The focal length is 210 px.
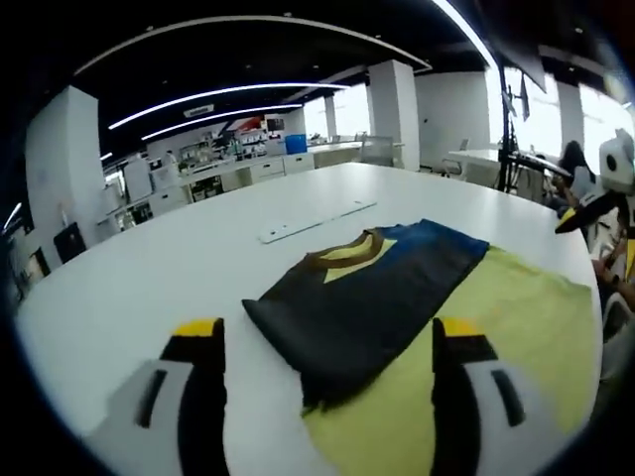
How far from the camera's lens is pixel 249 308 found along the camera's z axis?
210 millimetres

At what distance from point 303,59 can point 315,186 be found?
170.01 inches

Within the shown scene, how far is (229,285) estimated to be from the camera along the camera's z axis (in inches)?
10.98

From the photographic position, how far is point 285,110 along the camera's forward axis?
6352 millimetres

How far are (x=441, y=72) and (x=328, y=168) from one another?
508.3 cm

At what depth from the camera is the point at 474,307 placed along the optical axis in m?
0.185

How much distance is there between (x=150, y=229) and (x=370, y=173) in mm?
928

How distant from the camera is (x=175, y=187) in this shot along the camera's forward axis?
5.556 ft

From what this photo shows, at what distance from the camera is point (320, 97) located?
236.49 inches

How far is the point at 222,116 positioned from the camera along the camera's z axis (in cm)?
548.8

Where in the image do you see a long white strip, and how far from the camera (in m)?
(317, 220), 0.455 m

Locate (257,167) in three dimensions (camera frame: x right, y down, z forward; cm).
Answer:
(-76.3, -73.7, 216.4)

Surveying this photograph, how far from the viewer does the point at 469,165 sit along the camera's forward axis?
1.840 m

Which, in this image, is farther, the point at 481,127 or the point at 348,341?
the point at 481,127

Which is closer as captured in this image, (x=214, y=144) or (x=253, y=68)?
(x=253, y=68)

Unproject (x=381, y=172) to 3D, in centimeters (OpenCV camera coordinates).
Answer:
(24.5, -27.3, 88.2)

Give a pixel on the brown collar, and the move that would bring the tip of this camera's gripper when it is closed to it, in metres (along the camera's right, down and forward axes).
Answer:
(347,253), offset (0.035, -0.021, 0.188)

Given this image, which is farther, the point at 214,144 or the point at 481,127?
the point at 214,144

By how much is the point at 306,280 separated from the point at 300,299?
36 millimetres
